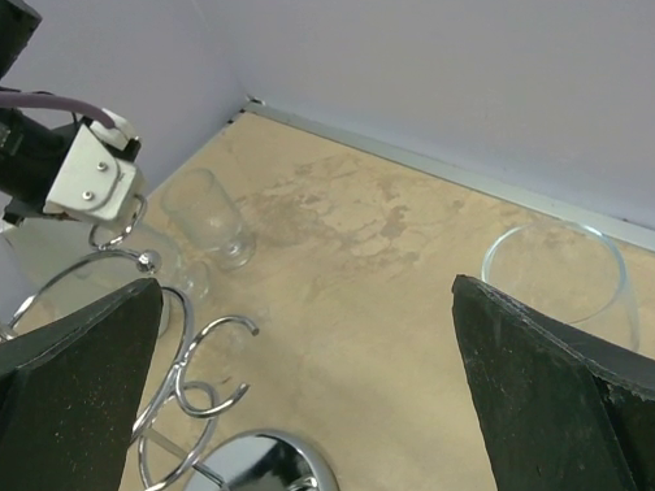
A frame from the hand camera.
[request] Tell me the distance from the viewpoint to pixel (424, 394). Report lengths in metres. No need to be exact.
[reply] About 0.44 metres.
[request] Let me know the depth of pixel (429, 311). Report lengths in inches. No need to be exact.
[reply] Pixel (429, 311) sits about 19 inches away.
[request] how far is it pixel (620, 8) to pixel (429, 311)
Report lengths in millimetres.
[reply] Around 283 millimetres.
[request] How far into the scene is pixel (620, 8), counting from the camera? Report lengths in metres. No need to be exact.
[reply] About 0.35 metres from the camera.
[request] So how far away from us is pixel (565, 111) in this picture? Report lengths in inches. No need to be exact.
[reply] Looks like 18 inches.
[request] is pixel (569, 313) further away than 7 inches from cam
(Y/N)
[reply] Y
